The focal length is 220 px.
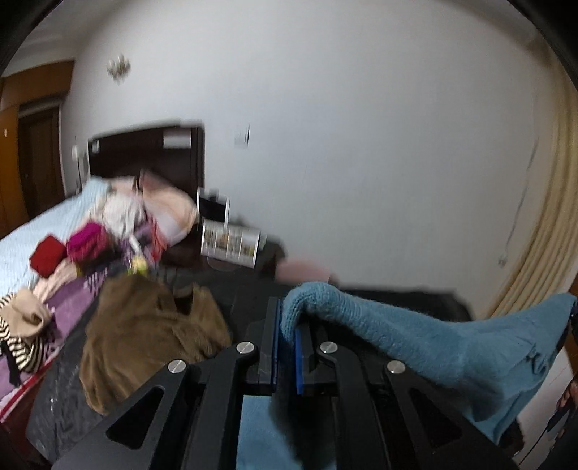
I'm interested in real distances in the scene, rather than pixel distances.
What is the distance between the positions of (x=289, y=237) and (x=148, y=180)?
1.007 m

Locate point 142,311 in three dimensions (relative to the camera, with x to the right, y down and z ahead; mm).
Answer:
(-269, 125, 342)

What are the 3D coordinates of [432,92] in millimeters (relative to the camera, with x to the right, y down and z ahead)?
(621, -640, 610)

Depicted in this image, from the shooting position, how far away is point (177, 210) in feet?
3.544

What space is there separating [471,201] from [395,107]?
0.549 metres

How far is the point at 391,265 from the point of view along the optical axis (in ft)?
3.430

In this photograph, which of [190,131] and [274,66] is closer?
[274,66]

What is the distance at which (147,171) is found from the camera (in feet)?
4.145

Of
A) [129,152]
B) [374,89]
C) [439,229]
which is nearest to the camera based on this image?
[374,89]

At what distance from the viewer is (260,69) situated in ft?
2.670

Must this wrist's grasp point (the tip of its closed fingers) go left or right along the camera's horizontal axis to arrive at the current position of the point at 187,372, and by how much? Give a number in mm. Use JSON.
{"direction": "left", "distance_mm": 33}

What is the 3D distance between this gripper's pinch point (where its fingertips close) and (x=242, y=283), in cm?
49.0

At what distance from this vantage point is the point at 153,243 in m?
1.061

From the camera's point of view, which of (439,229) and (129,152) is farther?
(129,152)

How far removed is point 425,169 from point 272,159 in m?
0.720

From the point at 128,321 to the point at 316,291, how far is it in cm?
39.4

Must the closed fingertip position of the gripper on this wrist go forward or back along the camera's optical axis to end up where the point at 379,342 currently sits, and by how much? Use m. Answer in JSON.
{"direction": "back", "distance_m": 0.048}

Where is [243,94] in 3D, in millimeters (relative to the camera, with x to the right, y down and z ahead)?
(-208, -745, 905)

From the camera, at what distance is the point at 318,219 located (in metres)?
1.084

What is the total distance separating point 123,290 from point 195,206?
852mm

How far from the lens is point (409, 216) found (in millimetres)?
906

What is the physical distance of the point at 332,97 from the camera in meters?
0.791

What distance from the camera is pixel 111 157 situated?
1.394 m

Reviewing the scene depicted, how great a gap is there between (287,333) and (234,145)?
114.0 cm

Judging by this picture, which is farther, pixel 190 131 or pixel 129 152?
pixel 129 152

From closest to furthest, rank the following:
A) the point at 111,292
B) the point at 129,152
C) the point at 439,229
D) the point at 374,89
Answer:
the point at 111,292 < the point at 374,89 < the point at 439,229 < the point at 129,152

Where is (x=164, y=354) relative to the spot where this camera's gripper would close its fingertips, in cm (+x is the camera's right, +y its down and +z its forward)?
(-19.6, 14.5, 16.0)
